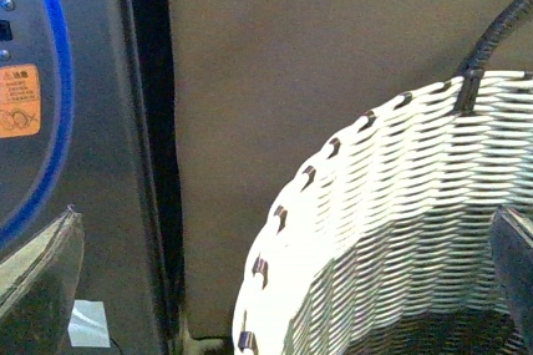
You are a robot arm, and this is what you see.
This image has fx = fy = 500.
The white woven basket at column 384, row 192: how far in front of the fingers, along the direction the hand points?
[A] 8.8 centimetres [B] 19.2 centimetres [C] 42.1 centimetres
B
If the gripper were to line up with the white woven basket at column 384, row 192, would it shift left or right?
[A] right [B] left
A
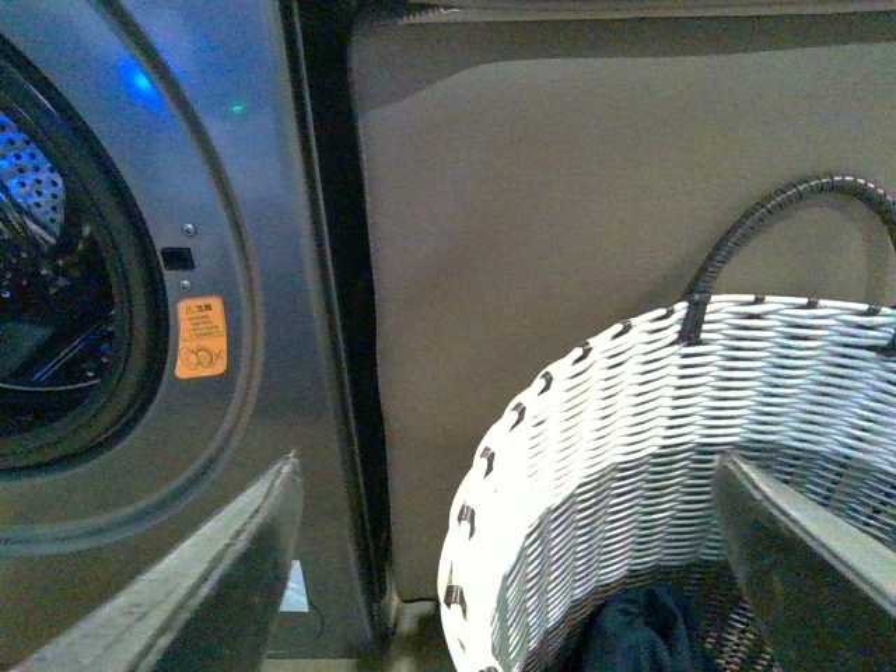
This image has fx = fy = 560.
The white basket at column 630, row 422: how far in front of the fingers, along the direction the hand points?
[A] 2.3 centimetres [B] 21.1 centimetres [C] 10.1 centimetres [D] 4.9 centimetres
B
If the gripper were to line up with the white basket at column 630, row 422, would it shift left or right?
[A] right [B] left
A
